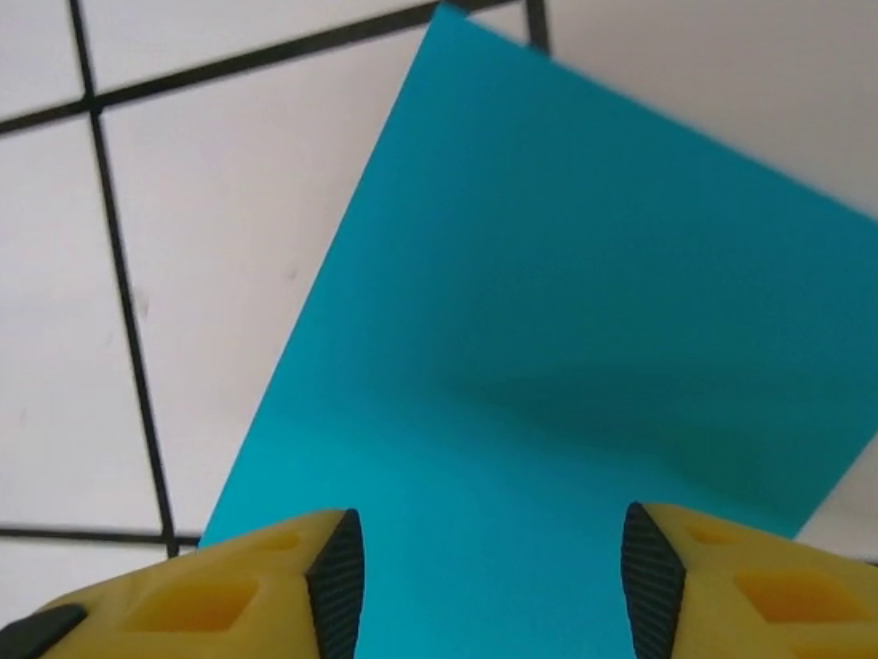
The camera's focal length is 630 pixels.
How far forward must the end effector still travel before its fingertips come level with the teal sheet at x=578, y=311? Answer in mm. 29 mm
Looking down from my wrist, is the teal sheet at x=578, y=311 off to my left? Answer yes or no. No
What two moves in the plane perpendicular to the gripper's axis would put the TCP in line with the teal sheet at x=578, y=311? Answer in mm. Right: 15 mm and up: 23 mm
